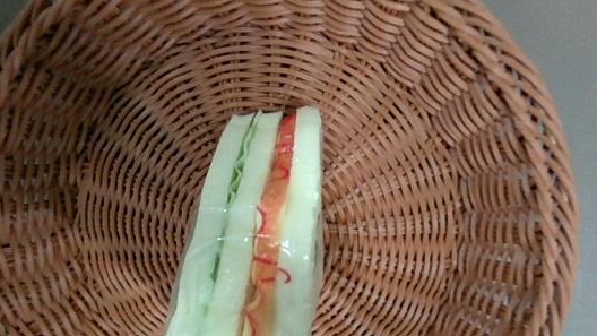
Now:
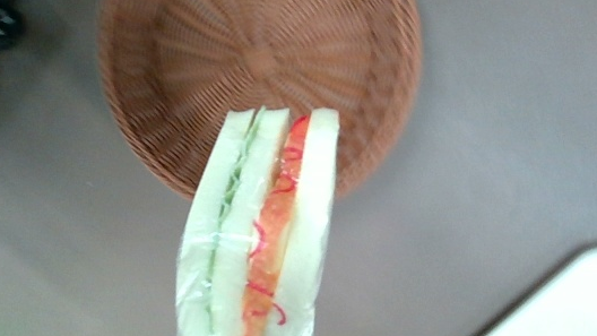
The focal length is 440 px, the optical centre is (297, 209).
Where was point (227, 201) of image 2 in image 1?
moved
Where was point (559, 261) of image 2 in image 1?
out of view
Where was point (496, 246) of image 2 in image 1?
out of view
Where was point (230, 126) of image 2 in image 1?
moved
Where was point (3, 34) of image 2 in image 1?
out of view
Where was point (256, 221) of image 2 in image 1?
moved
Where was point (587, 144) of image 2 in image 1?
out of view
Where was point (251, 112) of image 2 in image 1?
moved
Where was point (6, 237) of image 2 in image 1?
out of view
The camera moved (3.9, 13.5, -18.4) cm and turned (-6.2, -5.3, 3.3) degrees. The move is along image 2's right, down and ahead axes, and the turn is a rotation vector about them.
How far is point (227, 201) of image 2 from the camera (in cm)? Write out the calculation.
In image 1: it moved, so can't triangulate
Depth: about 16.2 cm
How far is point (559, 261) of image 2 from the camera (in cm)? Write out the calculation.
In image 1: out of view, so can't triangulate
Depth: about 45.9 cm
